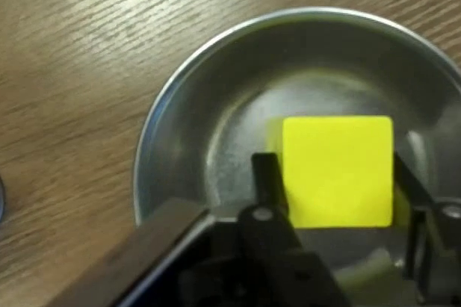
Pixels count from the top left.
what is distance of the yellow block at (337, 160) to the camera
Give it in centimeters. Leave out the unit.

15.7

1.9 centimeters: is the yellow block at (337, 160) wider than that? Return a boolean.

true

